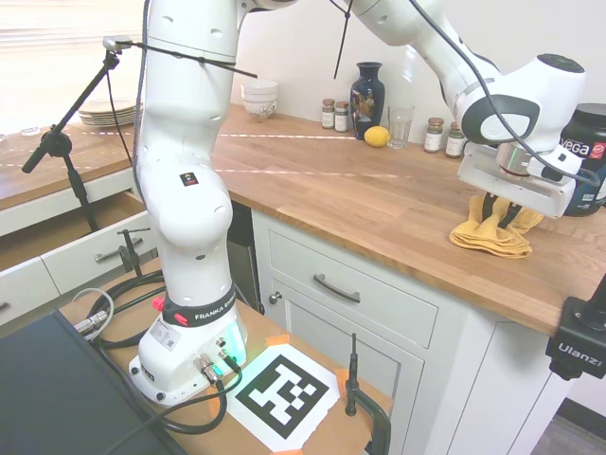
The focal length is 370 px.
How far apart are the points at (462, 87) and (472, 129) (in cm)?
7.9
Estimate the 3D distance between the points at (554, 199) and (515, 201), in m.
0.07
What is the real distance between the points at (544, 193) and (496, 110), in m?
0.20
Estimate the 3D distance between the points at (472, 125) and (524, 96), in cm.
7.9
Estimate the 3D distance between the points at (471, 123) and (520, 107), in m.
0.07
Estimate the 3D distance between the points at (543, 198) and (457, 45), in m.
0.30
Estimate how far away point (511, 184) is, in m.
0.69
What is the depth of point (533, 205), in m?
0.68
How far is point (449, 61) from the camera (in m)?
0.63
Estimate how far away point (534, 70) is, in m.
0.55
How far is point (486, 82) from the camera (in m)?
0.58
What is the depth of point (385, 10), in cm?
47.6
